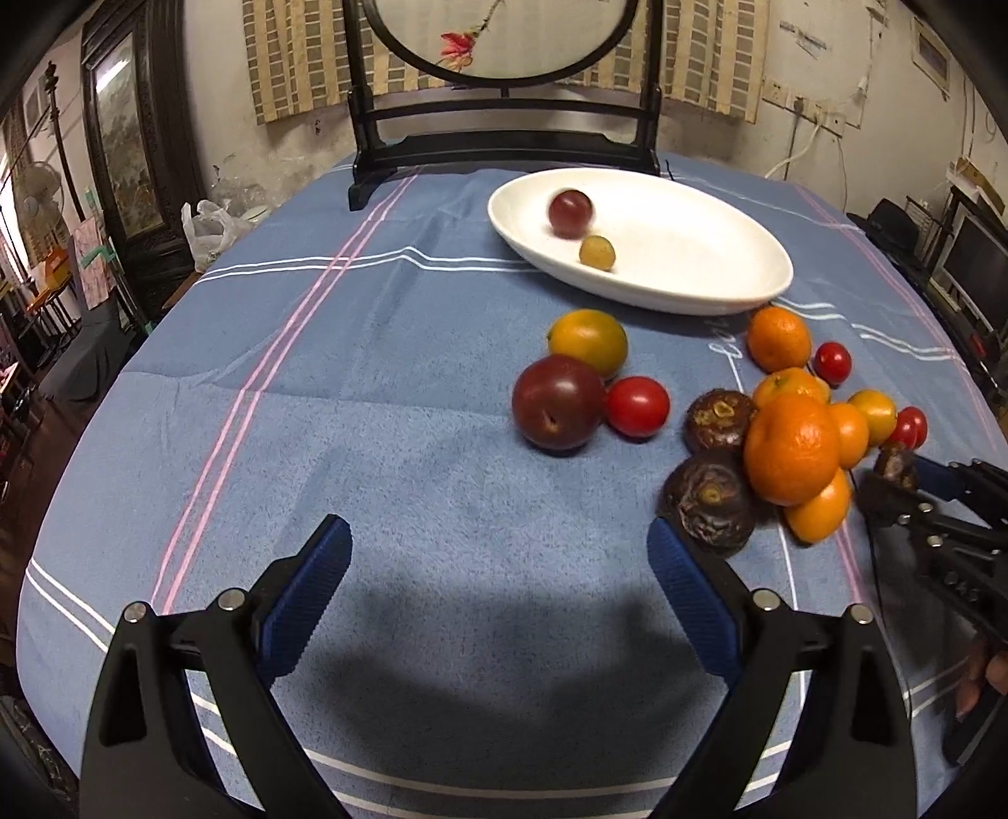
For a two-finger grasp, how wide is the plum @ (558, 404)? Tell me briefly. About 1.6 in across.
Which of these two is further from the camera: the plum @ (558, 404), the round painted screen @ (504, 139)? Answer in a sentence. The round painted screen is more distant.
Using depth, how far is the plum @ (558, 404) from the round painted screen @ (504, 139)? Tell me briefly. Best guess: 15.5 in.
